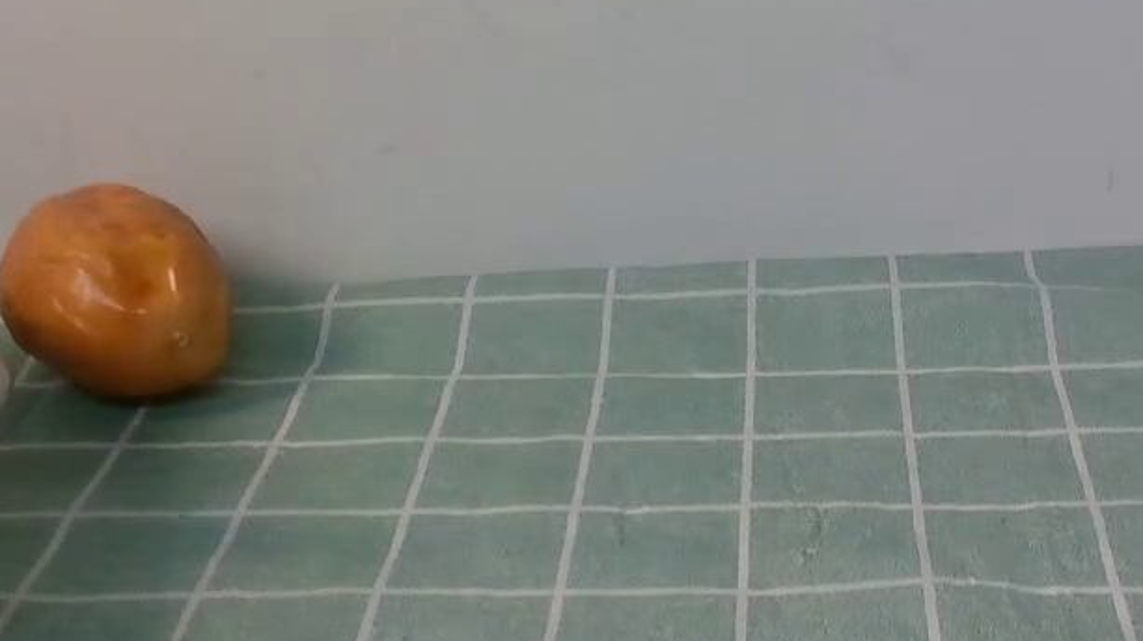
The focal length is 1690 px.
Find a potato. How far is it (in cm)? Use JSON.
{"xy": [112, 287], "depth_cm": 51.0}
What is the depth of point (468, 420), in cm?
52.2
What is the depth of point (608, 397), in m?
0.525
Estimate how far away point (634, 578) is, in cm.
43.8
